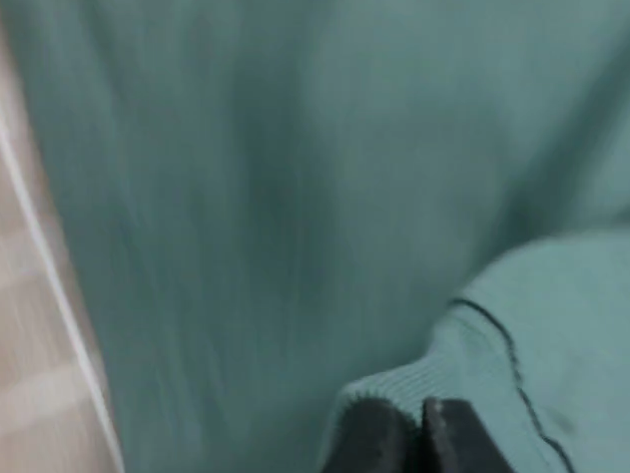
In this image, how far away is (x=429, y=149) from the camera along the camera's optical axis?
0.914ft

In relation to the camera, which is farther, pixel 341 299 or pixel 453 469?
pixel 341 299

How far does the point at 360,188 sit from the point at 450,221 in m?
0.031

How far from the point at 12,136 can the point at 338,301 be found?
107 millimetres

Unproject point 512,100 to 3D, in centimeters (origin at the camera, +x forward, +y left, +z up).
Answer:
(28.1, -6.2, 4.3)

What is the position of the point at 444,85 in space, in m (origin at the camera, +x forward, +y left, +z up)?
(0.277, -0.040, 0.047)

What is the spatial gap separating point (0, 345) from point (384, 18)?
150 mm

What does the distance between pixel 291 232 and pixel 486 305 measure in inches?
2.56

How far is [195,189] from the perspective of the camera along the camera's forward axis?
0.913 feet

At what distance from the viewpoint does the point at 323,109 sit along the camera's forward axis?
272 millimetres

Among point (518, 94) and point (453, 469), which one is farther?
point (518, 94)

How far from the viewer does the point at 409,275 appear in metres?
0.281

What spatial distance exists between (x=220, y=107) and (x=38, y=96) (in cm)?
5.3

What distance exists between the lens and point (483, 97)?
0.279 metres

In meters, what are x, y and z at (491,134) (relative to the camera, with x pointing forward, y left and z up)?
(0.281, -0.055, 0.032)

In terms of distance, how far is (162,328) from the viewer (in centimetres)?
28.0

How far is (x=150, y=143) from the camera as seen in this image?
0.907 feet

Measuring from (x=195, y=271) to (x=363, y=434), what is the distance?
18.3 cm

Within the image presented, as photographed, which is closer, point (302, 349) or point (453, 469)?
point (453, 469)

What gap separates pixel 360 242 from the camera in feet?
0.913

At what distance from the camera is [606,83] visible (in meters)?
0.281
